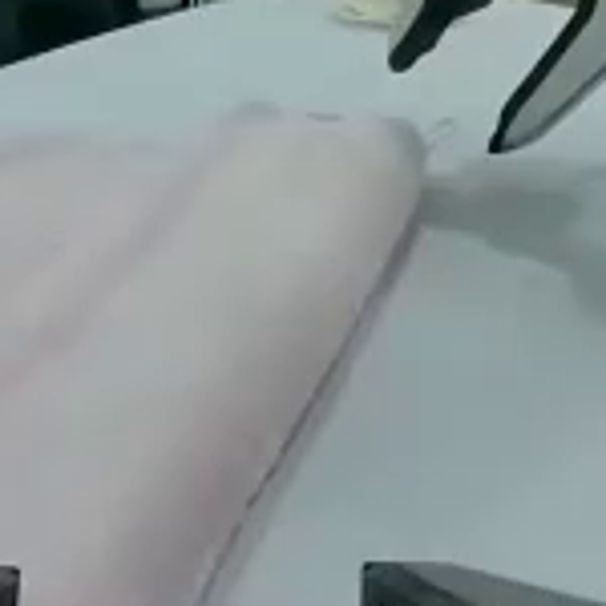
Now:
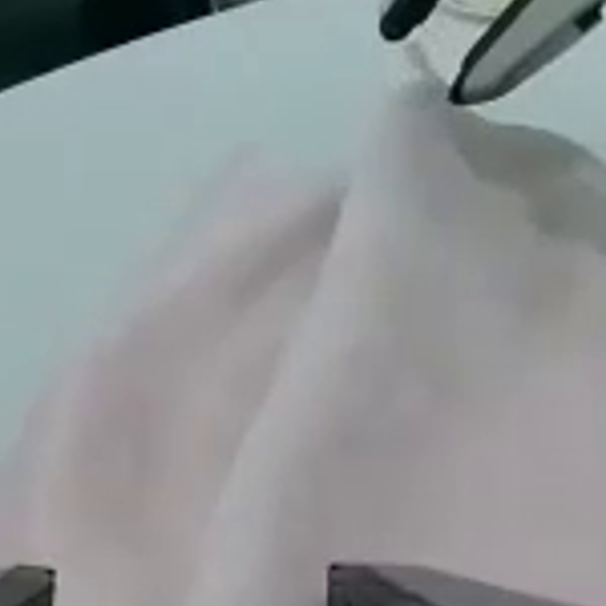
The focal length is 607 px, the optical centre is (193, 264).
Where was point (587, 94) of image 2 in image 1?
[443, 90]
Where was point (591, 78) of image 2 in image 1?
[456, 76]
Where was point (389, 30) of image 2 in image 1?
moved
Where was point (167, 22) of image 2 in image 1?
[100, 39]
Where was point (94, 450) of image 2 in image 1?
out of view
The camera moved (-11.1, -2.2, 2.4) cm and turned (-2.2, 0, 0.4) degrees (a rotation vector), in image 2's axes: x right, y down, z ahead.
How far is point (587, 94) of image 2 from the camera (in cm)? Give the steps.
Match in image 1: (443, 90)
Lens distortion: too large to triangulate
Estimated depth ≈ 40.9 cm
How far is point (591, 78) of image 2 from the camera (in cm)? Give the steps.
Match in image 1: (456, 76)
Lens distortion: too large to triangulate
Estimated depth ≈ 43.3 cm
